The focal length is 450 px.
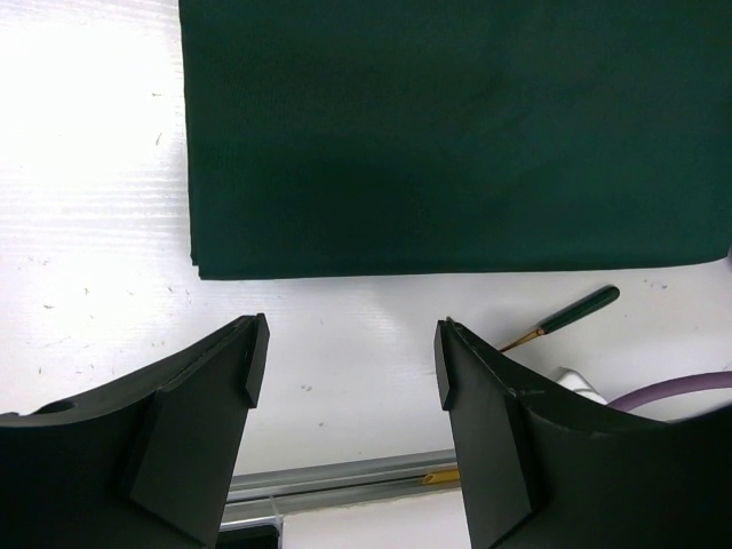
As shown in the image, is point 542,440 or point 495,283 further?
point 495,283

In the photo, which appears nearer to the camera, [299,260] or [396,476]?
[299,260]

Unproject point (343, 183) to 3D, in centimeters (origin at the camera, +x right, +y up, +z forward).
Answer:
(-1.5, 6.4, 30.3)

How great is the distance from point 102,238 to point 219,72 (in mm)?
128

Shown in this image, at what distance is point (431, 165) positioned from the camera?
1.034 ft

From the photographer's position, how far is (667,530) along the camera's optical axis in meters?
0.044

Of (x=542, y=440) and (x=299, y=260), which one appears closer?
(x=542, y=440)

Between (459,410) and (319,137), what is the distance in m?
0.216

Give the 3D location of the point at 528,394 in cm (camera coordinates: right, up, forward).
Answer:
(3.1, -2.2, 8.6)

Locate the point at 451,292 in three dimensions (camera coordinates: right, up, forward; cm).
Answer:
(7.0, -1.1, 36.9)

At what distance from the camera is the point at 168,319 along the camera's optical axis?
316mm

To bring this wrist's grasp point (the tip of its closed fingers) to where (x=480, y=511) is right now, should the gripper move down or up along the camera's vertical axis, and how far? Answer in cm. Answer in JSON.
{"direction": "down", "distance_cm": 3.6}

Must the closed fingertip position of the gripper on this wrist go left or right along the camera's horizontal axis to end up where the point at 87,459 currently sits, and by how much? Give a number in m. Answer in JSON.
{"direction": "left", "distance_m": 0.032}

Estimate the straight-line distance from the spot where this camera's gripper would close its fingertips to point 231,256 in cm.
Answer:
17.1

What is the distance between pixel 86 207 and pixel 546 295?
1.177 feet

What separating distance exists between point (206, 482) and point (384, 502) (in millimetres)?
368

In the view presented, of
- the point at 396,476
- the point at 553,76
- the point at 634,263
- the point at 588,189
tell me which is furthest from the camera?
the point at 396,476

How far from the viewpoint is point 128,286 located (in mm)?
300

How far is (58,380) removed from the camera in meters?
0.311

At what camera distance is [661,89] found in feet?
1.123

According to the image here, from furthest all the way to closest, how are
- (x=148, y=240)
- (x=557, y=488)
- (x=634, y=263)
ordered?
(x=634, y=263), (x=148, y=240), (x=557, y=488)

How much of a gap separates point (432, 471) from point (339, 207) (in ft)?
0.952

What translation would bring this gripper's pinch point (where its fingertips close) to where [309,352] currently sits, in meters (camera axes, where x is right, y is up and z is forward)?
(-0.039, -0.042, 0.206)

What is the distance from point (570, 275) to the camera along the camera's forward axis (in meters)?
0.395

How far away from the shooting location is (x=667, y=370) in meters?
0.477

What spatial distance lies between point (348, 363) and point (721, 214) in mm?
357

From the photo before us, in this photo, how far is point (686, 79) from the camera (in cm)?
34.5
